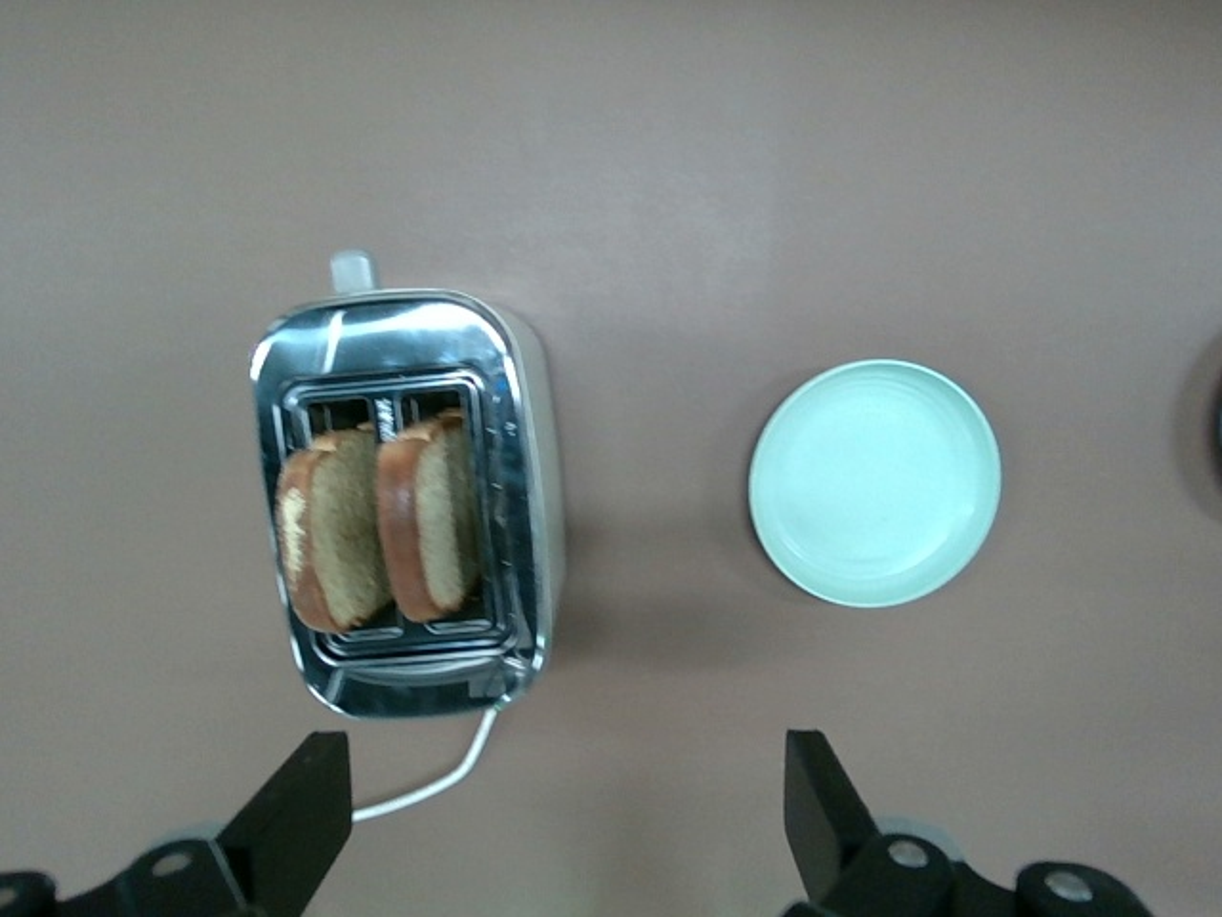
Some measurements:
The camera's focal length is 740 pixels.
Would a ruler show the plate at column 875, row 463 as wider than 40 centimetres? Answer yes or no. No
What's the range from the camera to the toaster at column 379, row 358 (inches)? Approximately 15.8 inches.
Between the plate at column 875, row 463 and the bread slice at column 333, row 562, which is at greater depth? The plate is farther.
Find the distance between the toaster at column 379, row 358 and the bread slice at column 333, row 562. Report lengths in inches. I get 4.4 inches.
